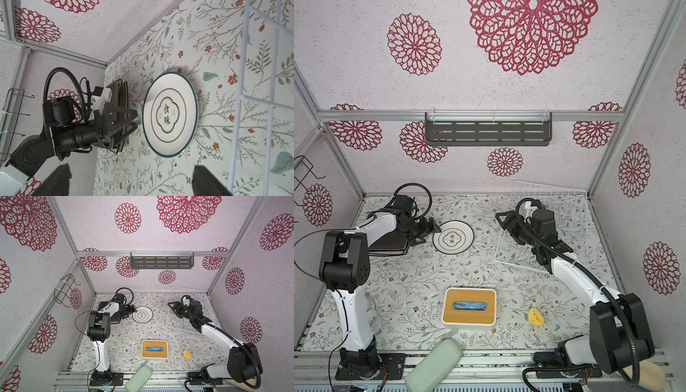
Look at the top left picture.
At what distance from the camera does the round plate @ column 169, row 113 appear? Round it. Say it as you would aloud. thirty-nine centimetres
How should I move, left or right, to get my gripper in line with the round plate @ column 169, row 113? right
